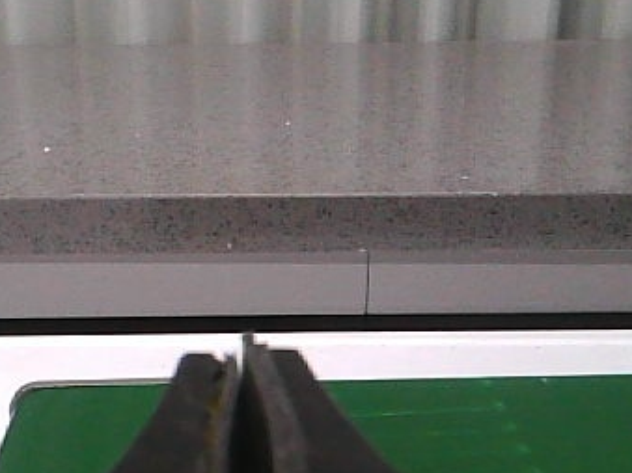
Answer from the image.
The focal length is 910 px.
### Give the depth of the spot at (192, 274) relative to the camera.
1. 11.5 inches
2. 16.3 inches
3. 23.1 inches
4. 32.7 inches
3

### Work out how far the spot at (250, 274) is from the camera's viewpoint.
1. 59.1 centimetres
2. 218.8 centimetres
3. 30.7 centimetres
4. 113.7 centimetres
1

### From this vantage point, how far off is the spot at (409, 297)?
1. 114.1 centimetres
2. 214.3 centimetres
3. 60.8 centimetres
3

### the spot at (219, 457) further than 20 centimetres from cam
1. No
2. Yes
1

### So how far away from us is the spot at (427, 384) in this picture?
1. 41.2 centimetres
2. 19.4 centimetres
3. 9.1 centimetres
1

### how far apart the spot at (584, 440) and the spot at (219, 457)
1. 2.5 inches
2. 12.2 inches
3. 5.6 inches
2

